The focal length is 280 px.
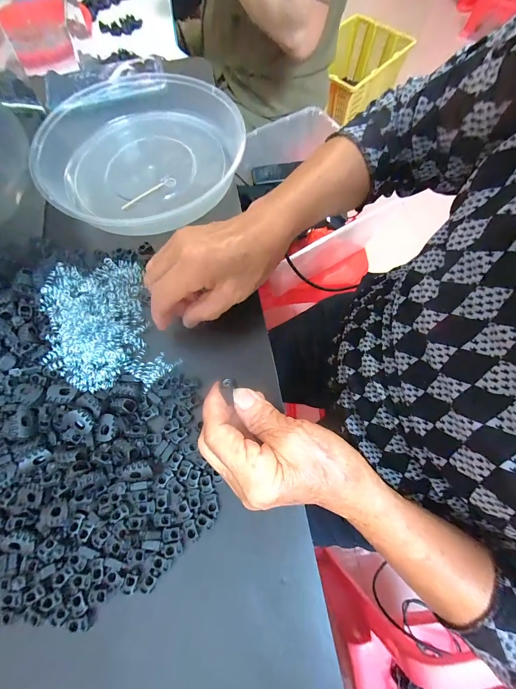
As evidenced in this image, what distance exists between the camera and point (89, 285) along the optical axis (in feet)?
0.923

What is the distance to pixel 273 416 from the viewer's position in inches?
7.60

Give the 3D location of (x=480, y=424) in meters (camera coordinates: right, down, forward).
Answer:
(0.148, 0.053, 0.187)

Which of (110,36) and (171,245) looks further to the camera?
(110,36)

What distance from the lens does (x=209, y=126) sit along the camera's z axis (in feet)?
1.204

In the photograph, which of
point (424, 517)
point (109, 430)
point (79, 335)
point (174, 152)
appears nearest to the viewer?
point (424, 517)

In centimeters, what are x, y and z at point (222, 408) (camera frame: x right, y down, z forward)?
(-2.5, 4.5, 19.7)

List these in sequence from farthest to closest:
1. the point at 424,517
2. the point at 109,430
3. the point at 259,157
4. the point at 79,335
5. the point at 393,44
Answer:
the point at 393,44 > the point at 259,157 > the point at 79,335 > the point at 109,430 > the point at 424,517

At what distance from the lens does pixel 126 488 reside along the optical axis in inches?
8.60

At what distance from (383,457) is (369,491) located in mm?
112

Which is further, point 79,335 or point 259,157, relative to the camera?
point 259,157

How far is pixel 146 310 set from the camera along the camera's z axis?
281 mm

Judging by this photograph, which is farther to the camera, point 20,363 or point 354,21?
point 354,21

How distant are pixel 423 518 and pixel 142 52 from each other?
1062mm

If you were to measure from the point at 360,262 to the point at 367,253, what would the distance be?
0.072 feet

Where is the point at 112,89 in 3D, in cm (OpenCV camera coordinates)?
(-19.7, -34.5, 38.2)

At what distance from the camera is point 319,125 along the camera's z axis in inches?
23.28

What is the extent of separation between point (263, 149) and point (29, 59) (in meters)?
0.508

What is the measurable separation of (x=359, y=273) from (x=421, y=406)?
0.434 metres

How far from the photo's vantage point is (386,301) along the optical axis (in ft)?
0.969

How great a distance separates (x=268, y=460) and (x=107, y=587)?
15.8 cm

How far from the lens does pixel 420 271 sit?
23.5cm

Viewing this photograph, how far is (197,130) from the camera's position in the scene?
369mm
